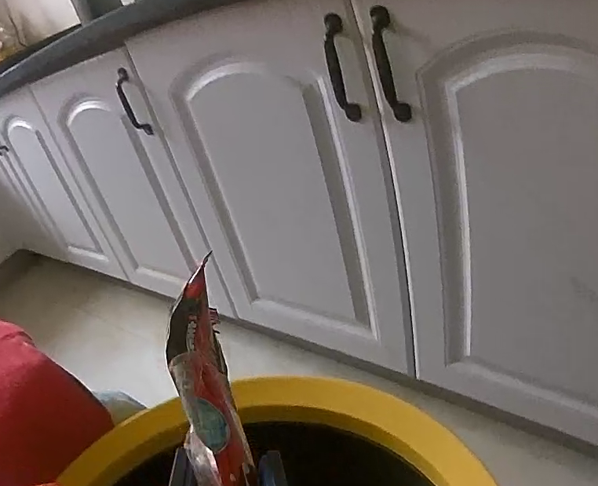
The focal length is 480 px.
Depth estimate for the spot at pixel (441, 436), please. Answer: That's 8.4 in.
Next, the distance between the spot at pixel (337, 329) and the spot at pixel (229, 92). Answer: It comes to 16.8 in.
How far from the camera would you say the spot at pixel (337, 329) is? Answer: 32.1 in or so.
